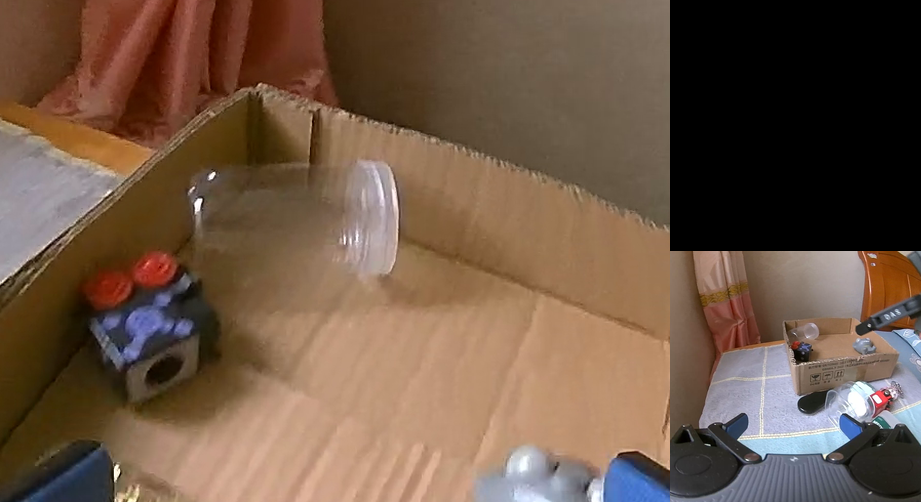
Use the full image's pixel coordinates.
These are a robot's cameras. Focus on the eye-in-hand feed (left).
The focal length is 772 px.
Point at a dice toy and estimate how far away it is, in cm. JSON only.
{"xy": [153, 332], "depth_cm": 28.8}
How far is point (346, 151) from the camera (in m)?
0.377
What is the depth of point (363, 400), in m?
0.322
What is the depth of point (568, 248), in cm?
35.8
